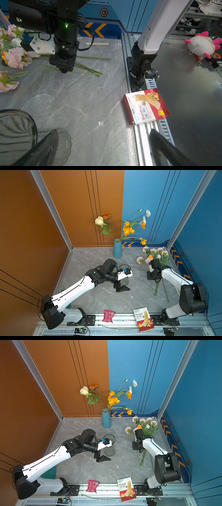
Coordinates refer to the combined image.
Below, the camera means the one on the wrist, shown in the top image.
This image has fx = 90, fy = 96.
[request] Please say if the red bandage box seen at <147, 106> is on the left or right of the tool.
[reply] For the red bandage box seen at <147, 106>, it's right.
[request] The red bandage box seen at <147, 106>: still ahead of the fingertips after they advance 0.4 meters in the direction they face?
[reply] no
